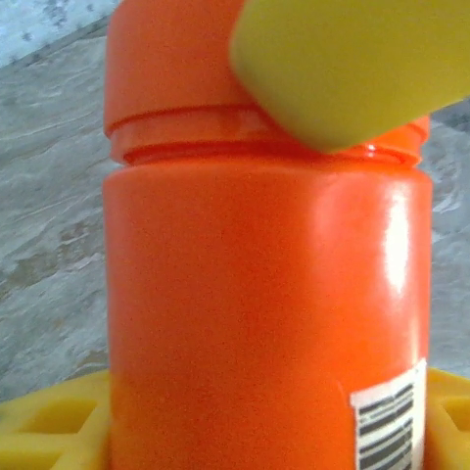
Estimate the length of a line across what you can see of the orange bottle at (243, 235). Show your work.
Physical size ≈ 4.9 cm
Edges: (106, 235), (429, 235)
Apparent size = 429 − 106 = 323 px
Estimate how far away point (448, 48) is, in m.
0.038
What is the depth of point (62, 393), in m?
0.070
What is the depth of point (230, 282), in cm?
4.8
